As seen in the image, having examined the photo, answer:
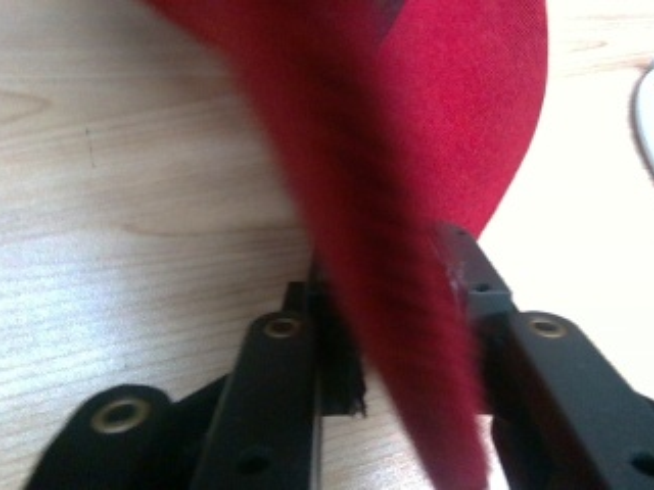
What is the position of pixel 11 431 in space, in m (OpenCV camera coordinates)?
(-0.072, 0.043, 0.105)

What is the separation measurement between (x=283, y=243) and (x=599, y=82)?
0.174 meters

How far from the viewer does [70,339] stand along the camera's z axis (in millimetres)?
115

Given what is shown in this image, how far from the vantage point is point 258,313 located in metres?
0.127

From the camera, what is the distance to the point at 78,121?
0.144m

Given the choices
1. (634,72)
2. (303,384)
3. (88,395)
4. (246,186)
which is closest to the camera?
(303,384)

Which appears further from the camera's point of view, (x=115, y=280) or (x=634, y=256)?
(x=634, y=256)

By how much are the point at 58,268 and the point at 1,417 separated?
0.038 metres

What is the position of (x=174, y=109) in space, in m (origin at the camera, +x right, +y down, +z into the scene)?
(-0.052, -0.046, 0.153)

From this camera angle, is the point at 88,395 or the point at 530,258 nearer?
the point at 88,395

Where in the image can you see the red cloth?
[405,337]

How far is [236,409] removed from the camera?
0.189 feet

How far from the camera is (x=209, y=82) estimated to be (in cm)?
16.1

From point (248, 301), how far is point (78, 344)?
4.4 centimetres

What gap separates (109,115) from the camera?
5.79 inches

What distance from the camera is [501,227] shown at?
155 millimetres

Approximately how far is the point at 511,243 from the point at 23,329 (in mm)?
148

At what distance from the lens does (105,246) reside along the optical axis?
0.128m
